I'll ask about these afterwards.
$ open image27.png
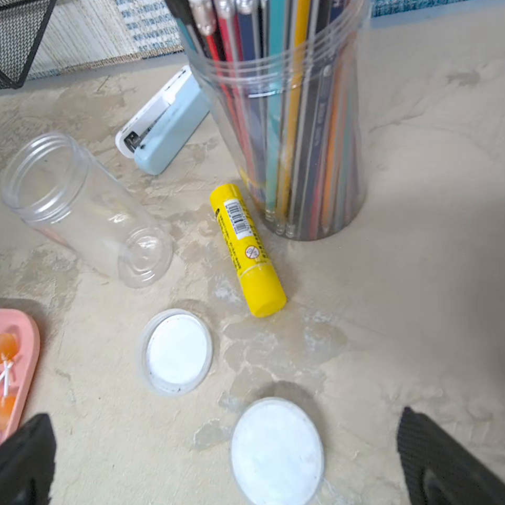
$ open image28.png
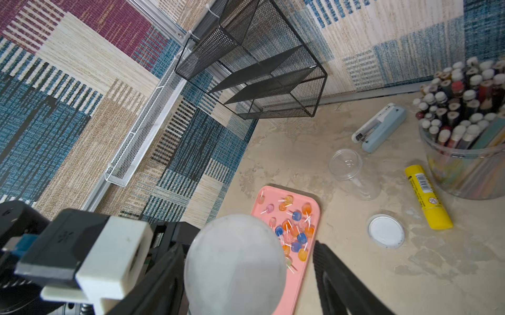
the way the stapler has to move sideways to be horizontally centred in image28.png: left.
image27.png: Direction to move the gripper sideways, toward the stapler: left.
